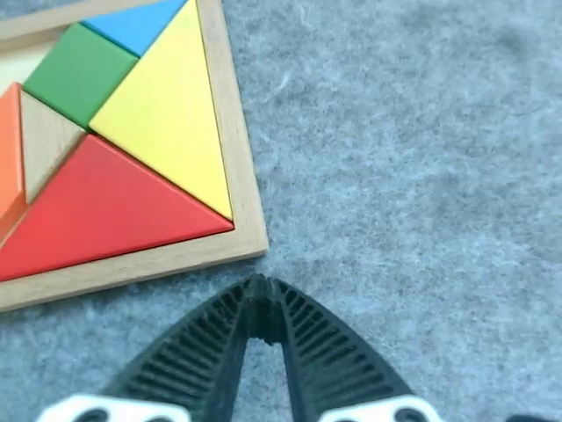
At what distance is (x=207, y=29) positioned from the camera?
157 millimetres

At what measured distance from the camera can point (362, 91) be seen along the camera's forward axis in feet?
0.508

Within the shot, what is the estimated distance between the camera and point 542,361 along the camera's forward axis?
0.423ft

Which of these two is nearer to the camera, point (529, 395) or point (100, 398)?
point (100, 398)

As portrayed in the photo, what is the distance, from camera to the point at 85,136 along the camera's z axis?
0.486ft

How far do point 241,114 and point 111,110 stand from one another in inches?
1.91

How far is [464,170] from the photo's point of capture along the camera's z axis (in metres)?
0.145

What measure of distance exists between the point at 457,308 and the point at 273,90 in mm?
105

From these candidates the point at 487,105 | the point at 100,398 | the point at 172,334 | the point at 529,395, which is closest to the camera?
the point at 100,398

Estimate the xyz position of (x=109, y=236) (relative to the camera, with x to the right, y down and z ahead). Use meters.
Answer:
(-0.063, 0.009, 0.138)

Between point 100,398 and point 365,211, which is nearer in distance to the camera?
point 100,398

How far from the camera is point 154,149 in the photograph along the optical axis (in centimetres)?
14.5

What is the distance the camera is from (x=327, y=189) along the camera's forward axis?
14.6 centimetres

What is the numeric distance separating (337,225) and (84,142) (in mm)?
98

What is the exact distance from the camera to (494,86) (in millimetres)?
151

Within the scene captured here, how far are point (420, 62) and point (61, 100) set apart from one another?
0.455ft

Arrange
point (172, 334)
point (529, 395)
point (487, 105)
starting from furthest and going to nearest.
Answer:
point (487, 105)
point (529, 395)
point (172, 334)

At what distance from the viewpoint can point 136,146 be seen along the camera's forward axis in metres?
0.146

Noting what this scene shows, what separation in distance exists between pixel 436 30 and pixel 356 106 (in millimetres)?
46

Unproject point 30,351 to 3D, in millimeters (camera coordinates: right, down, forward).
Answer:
(-92, 49, 139)

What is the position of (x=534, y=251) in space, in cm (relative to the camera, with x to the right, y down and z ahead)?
(8.3, 1.4, 13.7)

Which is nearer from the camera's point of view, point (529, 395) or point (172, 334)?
point (172, 334)

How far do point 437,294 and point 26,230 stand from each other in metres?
0.145
